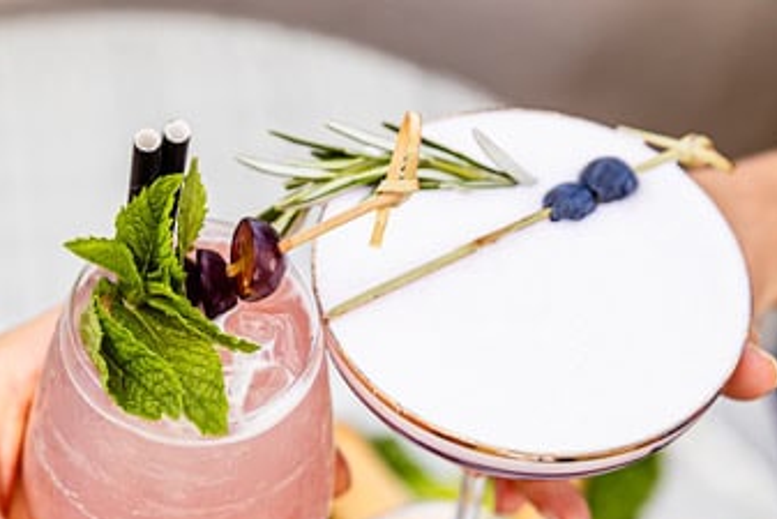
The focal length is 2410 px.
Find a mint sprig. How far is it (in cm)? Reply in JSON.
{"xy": [155, 310], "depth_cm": 54.5}
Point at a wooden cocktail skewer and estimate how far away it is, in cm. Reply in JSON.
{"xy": [669, 151], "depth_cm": 60.7}
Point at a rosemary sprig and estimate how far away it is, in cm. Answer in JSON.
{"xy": [372, 167], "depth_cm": 59.3}
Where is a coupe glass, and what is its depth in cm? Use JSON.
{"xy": [513, 390], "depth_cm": 57.3}
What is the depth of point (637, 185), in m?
0.612
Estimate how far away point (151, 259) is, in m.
0.537
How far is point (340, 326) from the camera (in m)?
0.582
